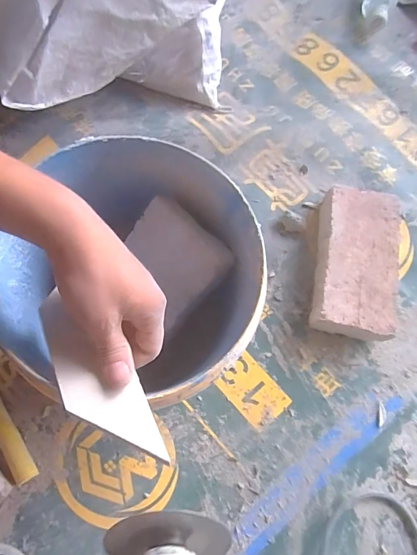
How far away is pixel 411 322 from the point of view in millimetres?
590

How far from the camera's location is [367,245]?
57.0 centimetres

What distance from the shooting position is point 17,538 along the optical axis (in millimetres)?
434

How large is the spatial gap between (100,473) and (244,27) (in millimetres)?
770

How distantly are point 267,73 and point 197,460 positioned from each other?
0.641m

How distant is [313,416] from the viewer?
0.530 meters

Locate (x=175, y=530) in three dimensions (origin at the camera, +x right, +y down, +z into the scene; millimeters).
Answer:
(-26, 192, 266)

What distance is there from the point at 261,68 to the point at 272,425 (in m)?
0.593

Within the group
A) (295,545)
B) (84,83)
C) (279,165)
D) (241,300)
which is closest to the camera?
(241,300)

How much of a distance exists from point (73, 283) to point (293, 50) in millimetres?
667

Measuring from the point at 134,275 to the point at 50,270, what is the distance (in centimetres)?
21.1

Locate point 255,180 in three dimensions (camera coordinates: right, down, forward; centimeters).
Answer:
(6.9, -14.8, 64.0)

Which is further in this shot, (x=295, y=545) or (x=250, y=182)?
(x=250, y=182)

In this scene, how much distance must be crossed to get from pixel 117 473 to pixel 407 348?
448 millimetres

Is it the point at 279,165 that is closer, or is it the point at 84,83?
the point at 84,83

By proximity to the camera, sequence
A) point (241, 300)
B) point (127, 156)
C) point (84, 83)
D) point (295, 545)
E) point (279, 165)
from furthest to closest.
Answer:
point (279, 165), point (84, 83), point (295, 545), point (241, 300), point (127, 156)

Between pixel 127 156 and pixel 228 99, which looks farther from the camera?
pixel 228 99

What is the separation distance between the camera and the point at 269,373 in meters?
0.542

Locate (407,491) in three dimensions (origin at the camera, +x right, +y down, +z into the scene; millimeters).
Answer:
(263, 293, 509)

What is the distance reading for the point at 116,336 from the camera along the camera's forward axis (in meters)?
0.275

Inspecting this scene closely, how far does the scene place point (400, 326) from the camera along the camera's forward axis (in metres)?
0.582

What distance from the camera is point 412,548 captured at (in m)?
0.488

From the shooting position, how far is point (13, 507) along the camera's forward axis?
0.443 m
